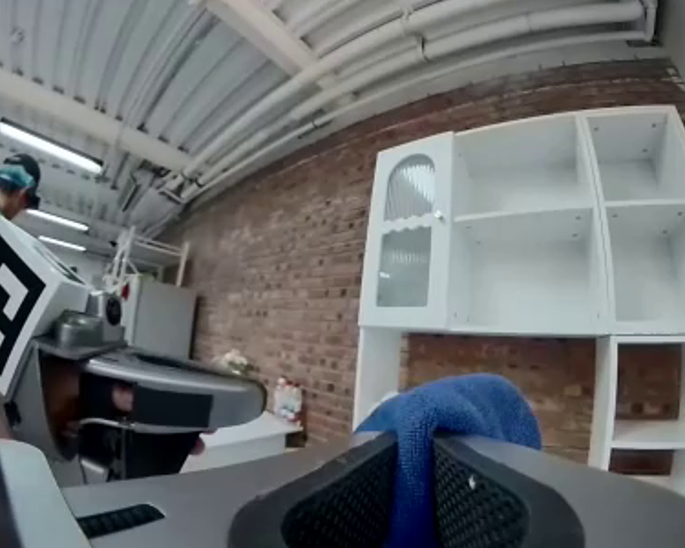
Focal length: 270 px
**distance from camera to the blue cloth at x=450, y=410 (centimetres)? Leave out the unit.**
9.2

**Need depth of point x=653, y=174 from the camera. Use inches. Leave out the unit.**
20.5

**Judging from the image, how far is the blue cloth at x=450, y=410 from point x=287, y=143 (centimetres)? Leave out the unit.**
217.7

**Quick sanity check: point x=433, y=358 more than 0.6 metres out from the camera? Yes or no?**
yes

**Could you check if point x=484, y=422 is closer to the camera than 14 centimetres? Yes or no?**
yes

